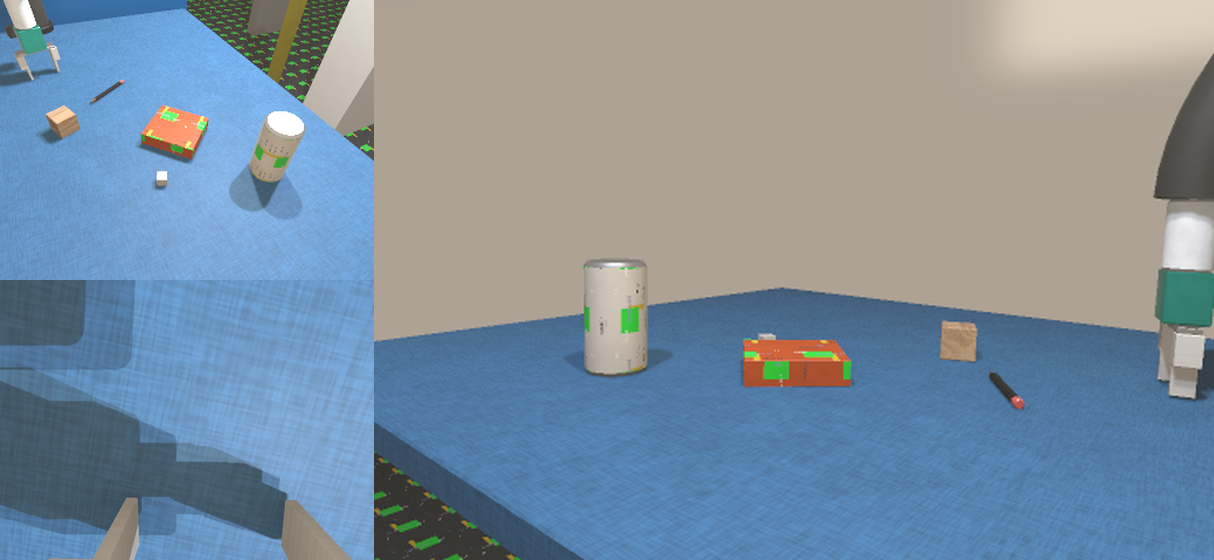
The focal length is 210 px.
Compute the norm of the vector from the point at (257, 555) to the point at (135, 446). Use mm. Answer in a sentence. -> The direct distance between the point at (257, 555) and the point at (135, 446) works out to 75 millimeters.
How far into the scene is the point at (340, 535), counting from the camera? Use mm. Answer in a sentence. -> The distance between the lens and the point at (340, 535) is 96 millimeters.
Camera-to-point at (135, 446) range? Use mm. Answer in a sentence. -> The distance from the camera to the point at (135, 446) is 89 millimeters.
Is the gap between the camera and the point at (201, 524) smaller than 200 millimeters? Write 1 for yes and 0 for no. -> 1
